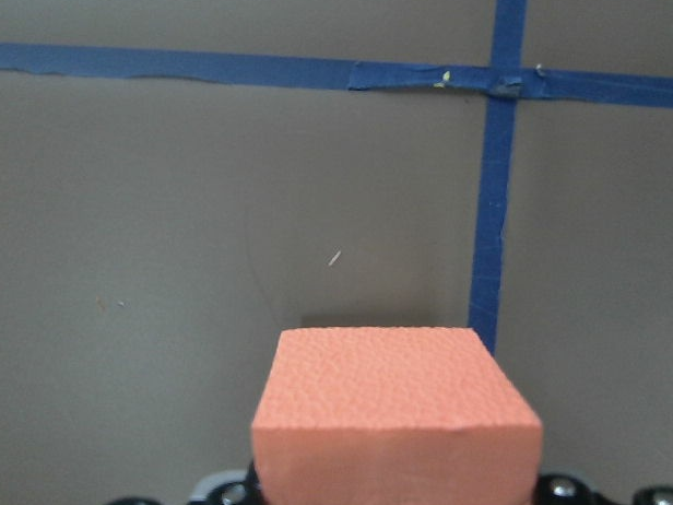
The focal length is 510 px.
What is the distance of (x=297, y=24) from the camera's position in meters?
0.17

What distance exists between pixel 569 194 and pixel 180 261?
131 mm

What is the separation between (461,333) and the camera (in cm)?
15.7

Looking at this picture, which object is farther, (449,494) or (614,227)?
(614,227)

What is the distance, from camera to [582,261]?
168 millimetres

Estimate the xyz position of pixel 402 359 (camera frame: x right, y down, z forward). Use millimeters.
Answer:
(18, 29, 139)

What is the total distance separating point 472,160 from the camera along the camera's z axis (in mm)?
167

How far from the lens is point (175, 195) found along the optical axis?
0.17 meters

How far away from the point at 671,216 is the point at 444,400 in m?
0.11

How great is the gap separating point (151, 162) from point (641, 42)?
0.17 metres

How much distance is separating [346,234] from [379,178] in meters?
0.02

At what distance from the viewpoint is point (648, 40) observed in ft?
0.54

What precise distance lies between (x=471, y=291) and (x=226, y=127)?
0.10 m

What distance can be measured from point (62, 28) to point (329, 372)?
0.464 ft

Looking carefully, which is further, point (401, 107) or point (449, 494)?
point (401, 107)

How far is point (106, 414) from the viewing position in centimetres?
17.3

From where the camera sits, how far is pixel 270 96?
167 millimetres

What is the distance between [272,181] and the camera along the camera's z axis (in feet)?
0.55

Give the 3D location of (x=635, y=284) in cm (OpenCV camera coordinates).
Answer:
(10.0, 1.1, 16.9)

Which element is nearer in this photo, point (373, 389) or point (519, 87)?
point (373, 389)

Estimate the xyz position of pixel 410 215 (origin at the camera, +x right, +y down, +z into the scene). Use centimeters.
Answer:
(2.5, -1.2, 16.8)
